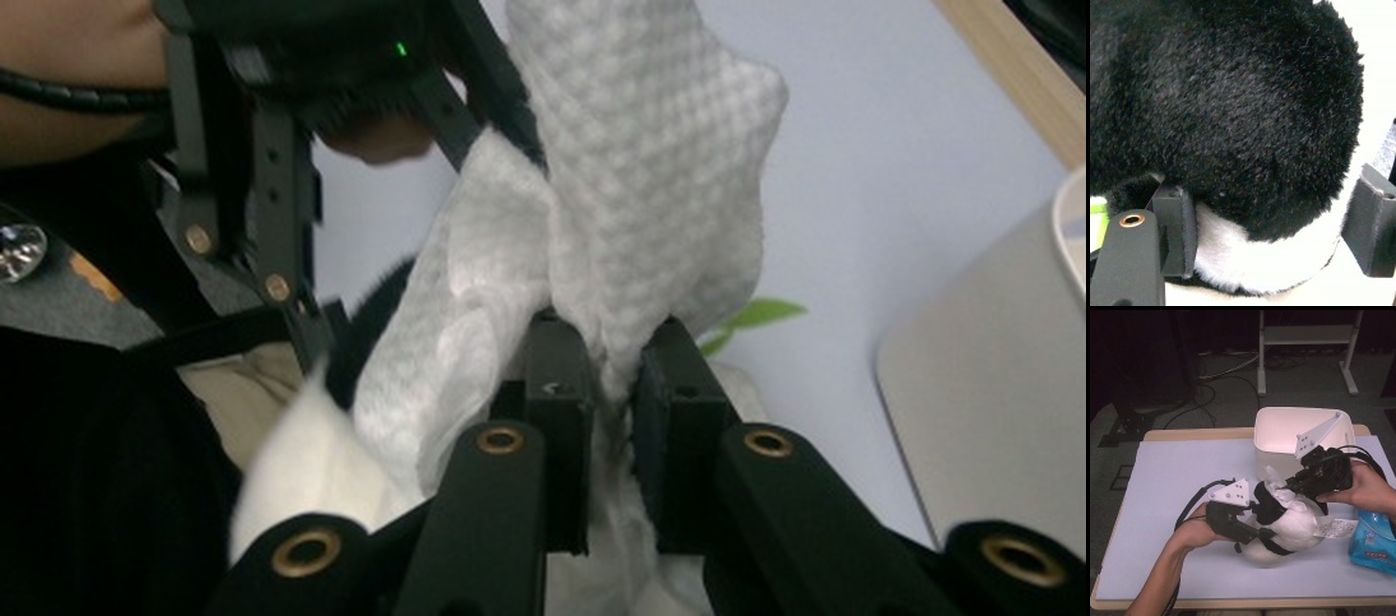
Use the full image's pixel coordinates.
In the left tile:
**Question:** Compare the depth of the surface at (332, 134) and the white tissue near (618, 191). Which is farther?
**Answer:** The surface at (332, 134)

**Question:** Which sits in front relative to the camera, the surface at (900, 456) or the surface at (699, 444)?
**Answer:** The surface at (699, 444)

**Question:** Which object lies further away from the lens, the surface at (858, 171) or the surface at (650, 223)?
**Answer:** The surface at (858, 171)

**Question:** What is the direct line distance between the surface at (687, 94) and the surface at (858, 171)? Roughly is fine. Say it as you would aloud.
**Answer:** Thirty-seven centimetres

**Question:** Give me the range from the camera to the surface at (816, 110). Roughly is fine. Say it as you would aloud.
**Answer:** Forty-one centimetres

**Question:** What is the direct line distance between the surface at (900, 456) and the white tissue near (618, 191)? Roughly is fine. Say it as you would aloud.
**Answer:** Thirty-one centimetres

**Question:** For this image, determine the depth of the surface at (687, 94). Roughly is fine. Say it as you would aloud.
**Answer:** Eight centimetres

